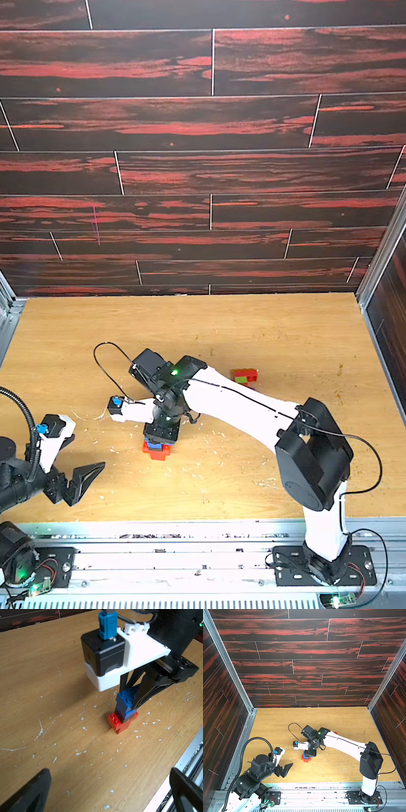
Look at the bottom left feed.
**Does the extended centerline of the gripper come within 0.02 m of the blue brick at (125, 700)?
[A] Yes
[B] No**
[B] No

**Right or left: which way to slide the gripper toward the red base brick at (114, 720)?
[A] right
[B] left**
[A] right

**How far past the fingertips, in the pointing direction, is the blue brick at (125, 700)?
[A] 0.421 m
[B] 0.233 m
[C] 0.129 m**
[C] 0.129 m

